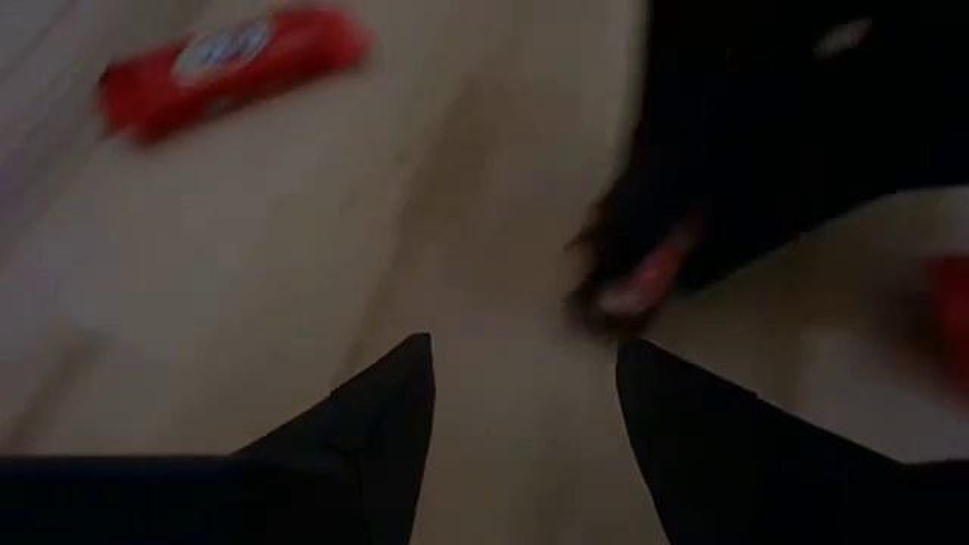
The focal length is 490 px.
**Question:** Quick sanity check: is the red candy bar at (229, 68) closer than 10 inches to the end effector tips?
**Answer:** Yes

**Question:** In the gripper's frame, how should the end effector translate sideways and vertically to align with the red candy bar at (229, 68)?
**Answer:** 4.1 inches left, then 2.6 inches up

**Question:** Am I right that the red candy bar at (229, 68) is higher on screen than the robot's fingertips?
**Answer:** Yes

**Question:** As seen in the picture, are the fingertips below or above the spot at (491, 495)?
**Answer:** Above

